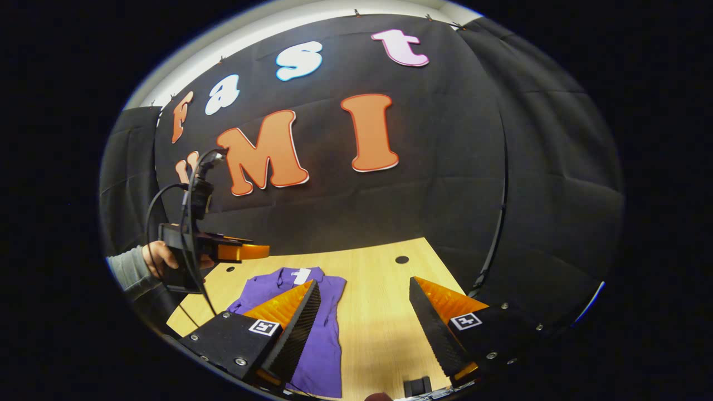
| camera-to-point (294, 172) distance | 60 centimeters |
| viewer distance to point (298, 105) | 49 centimeters |
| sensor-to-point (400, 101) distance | 50 centimeters |
